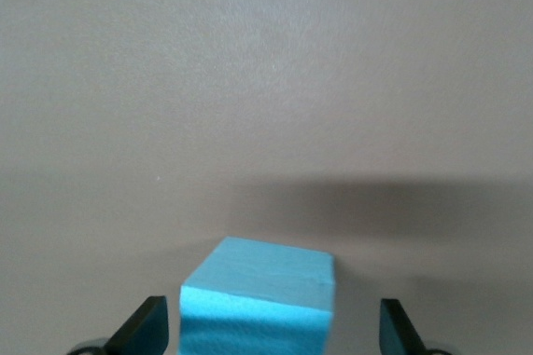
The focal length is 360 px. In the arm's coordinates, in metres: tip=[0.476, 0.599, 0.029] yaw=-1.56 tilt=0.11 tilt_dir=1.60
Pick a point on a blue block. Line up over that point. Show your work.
Blue block: at (258, 300)
Where the gripper would land: (277, 306)
Offset right in the picture ≈ -0.003 m
Offset up in the picture ≈ 0.015 m
Picture right, in the arm's axes = (cos(yaw), sin(yaw)) = (cos(-1.56), sin(-1.56)) = (0.011, -1.000)
Picture up, in the arm's axes = (-sin(yaw), cos(yaw)) = (1.000, 0.011)
Move = offset right * picture right + offset up * picture up = -0.003 * (0.011, -1.000) + 0.015 * (1.000, 0.011) = (0.015, 0.003) m
New position = tip + move = (0.476, 0.599) + (0.015, 0.003) = (0.491, 0.602) m
Length of the move = sqrt(0.015^2 + 0.003^2) = 0.015 m
Lined up before moving (within 0.02 m)? 0.015 < 0.02, so yes
